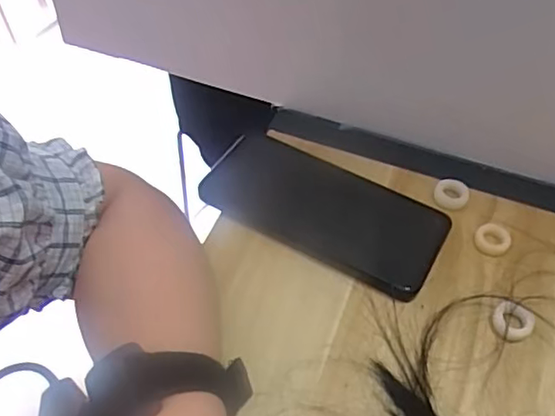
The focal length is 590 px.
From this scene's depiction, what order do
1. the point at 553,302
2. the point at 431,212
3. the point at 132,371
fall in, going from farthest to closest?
the point at 431,212
the point at 553,302
the point at 132,371

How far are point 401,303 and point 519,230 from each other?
0.107 meters

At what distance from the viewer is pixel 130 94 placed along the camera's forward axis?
1849 millimetres

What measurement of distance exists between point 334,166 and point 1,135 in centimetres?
22.9

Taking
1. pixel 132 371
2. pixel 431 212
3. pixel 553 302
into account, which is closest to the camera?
pixel 132 371

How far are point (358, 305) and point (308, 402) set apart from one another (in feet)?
0.226

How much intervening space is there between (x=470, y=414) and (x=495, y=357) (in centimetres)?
4.0

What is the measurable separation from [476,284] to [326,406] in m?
0.127

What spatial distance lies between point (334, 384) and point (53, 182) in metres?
0.187

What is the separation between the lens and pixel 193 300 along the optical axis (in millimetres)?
342

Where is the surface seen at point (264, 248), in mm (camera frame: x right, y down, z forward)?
(-9, 26, 382)

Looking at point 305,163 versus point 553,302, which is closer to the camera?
point 553,302

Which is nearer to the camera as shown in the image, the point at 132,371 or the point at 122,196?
the point at 132,371

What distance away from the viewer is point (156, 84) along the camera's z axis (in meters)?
1.772

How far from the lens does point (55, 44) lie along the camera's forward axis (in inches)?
72.49

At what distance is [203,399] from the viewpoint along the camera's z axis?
9.52 inches

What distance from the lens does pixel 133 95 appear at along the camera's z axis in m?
1.845

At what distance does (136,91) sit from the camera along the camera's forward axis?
1.827 metres

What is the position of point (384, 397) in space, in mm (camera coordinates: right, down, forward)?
(58, 103, 322)

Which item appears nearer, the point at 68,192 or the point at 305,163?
the point at 68,192

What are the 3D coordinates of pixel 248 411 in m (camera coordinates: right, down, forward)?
(-0.015, 0.109, 0.314)

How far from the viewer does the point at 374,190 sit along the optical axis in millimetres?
412

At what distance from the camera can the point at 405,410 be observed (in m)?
0.316
